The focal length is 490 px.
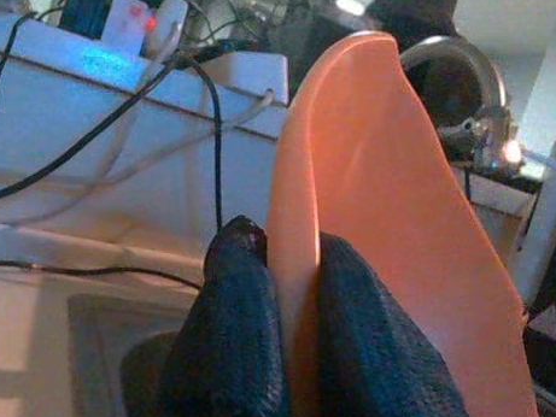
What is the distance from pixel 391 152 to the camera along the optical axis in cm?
19.0

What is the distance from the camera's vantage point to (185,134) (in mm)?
545

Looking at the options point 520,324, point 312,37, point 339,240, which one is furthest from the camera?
point 312,37

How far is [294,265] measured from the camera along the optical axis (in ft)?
0.259

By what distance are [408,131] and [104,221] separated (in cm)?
42.0

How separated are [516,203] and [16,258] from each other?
68.7 centimetres

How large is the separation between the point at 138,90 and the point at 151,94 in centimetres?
4.8

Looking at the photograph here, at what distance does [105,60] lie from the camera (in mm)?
474

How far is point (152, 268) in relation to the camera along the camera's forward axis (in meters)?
0.556

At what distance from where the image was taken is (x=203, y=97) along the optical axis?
521 mm

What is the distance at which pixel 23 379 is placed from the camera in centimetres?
31.5

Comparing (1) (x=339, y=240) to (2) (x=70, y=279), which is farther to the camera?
(2) (x=70, y=279)

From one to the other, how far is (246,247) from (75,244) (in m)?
0.482

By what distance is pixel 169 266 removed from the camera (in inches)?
22.22

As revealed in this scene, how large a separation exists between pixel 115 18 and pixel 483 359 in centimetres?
48.6

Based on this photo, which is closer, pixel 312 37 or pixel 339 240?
pixel 339 240

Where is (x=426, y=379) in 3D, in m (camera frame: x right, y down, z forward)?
(0.018, 0.021, 0.062)

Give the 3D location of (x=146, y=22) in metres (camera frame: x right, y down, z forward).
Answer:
(-0.145, -0.204, 0.529)

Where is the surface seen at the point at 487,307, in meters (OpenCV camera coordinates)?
(0.089, 0.043, 0.215)

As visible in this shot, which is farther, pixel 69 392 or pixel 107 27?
pixel 107 27

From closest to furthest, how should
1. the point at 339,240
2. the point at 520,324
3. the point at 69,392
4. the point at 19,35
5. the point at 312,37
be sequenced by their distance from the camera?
the point at 339,240 → the point at 520,324 → the point at 69,392 → the point at 19,35 → the point at 312,37

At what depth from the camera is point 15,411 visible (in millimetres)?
283

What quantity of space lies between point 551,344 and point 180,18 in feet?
1.915
